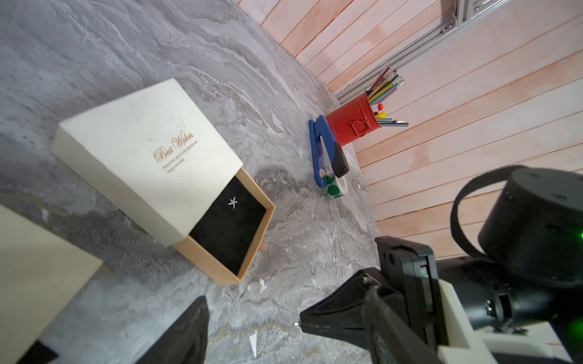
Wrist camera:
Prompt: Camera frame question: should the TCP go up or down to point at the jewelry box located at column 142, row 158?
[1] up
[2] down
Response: [1]

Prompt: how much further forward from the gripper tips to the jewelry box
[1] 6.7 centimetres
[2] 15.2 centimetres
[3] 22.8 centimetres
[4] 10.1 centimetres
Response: [1]

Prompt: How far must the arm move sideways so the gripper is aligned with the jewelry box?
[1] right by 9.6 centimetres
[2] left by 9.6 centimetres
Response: [2]

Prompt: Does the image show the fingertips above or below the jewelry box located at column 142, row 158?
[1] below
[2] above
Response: [1]

